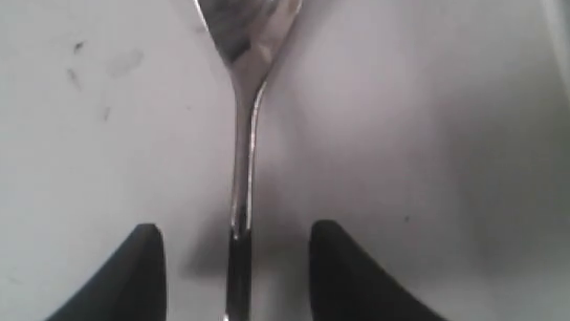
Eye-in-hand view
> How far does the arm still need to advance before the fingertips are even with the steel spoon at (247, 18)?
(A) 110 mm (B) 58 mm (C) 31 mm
C
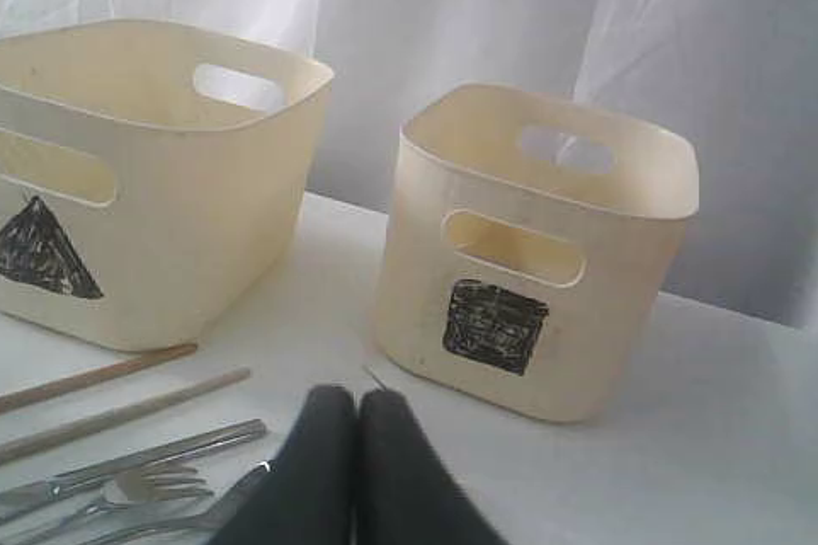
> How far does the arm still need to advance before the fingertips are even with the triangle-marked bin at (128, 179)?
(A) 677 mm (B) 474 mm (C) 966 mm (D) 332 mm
D
